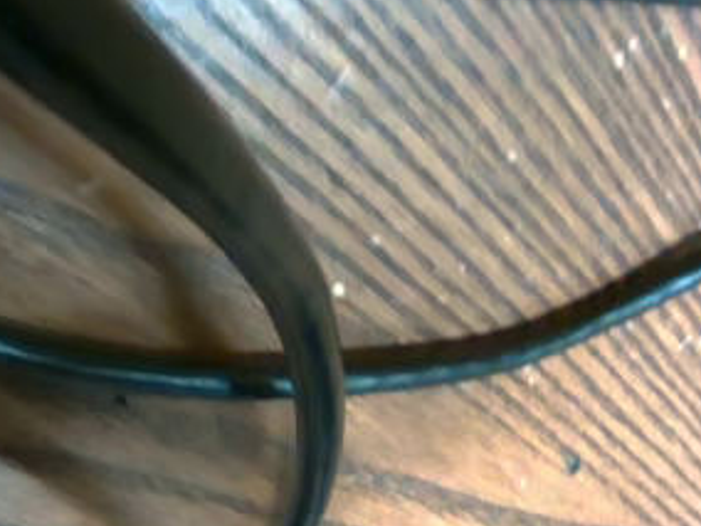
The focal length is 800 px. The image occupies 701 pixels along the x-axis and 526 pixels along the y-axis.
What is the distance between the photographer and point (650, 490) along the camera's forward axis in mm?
149

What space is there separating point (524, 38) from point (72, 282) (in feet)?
0.180

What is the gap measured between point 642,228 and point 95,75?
78 millimetres

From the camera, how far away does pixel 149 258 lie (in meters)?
0.081

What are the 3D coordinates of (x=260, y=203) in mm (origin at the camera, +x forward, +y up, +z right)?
(83, 6, -9)

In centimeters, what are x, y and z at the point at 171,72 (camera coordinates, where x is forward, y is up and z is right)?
(7.3, 1.7, -1.6)

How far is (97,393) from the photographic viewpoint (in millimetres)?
85

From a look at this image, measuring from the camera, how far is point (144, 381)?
0.280 ft

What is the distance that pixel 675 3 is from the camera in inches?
3.99

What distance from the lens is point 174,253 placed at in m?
0.082

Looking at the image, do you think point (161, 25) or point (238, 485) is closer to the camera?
point (161, 25)

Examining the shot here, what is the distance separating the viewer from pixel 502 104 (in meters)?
0.095

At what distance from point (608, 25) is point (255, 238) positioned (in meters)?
0.047

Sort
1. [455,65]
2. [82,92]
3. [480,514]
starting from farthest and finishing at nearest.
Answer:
[480,514]
[455,65]
[82,92]

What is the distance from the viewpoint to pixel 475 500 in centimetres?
12.6

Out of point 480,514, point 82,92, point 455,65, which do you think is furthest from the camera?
point 480,514

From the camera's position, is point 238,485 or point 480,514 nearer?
point 238,485

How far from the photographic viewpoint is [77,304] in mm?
79

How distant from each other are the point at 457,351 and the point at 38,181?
0.060 meters

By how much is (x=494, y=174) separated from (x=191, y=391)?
44 mm

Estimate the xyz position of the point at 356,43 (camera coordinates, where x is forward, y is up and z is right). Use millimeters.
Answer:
(83, 22, 0)

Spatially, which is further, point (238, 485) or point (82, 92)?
point (238, 485)
